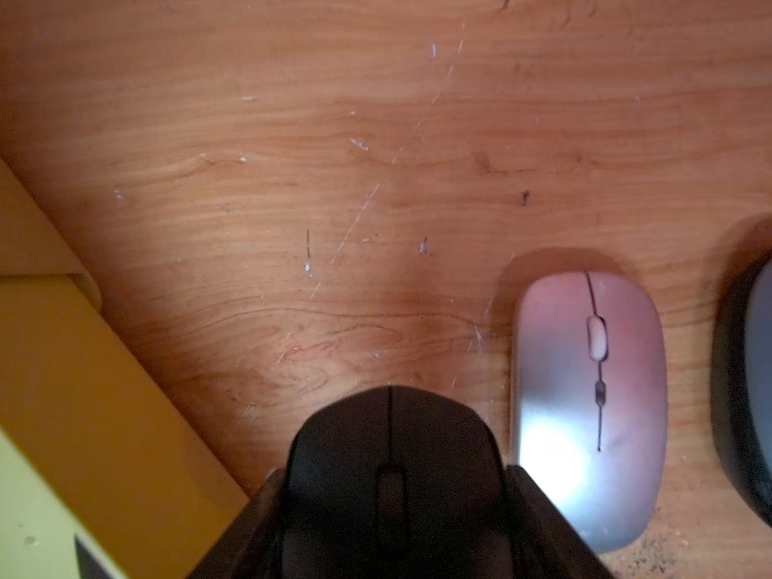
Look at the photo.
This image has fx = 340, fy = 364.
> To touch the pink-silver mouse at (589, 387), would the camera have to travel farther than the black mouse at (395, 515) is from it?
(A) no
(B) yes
B
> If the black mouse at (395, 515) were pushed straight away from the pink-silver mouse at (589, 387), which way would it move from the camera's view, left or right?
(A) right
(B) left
B
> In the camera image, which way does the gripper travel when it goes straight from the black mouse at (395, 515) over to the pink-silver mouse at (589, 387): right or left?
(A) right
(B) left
A
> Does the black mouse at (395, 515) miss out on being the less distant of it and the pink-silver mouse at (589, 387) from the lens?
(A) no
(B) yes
A
